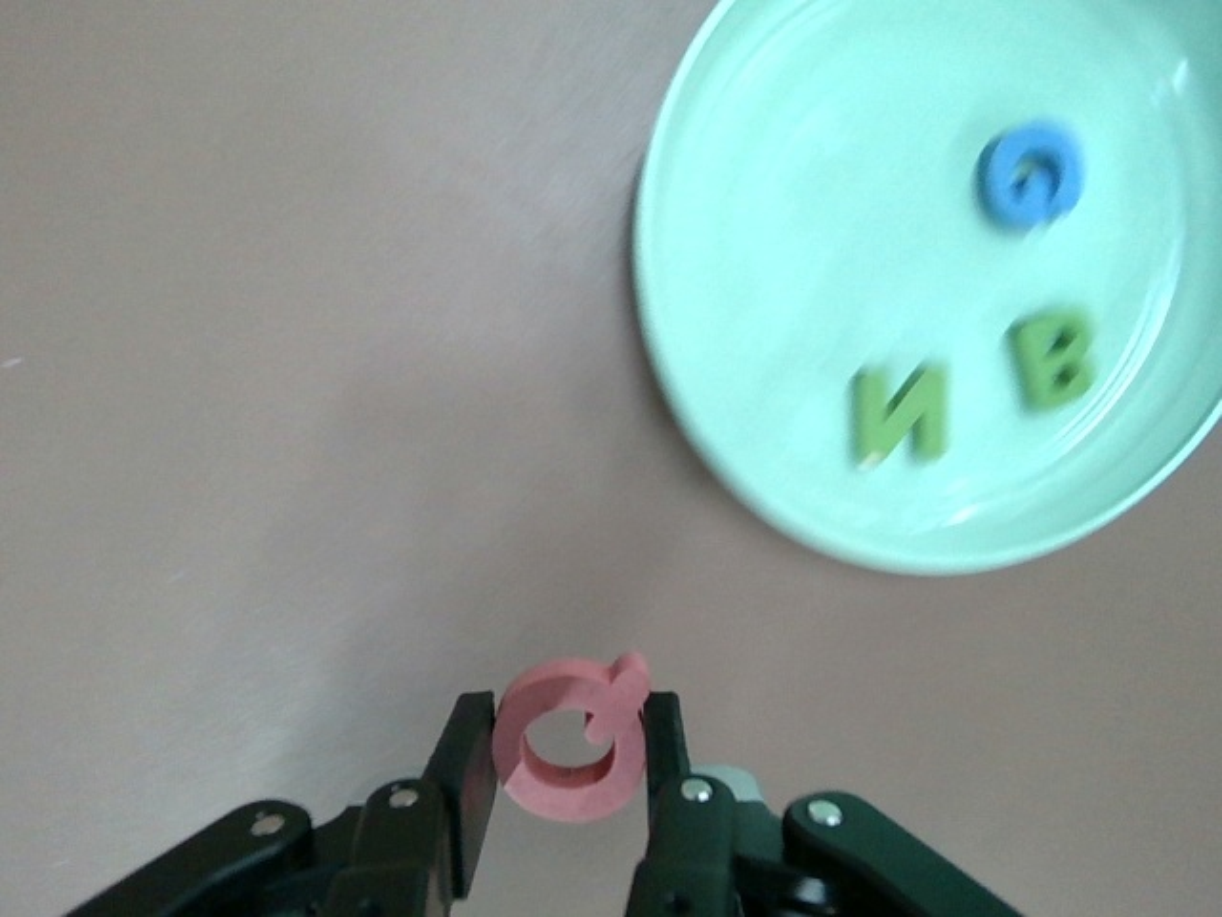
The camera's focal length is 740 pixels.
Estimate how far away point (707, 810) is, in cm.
11.1
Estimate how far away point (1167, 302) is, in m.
0.241
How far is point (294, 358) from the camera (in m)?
0.231
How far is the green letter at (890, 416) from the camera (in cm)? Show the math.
Actual size ≈ 3.1 cm
Opposite edges: (856, 418), (946, 414)
Size in pixels = sqrt((946 - 856)^2 + (418 - 414)^2) = 90 px
Depth = focal length * actual size / size in pixels = 740 * 3.1 / 90 = 25.5 cm
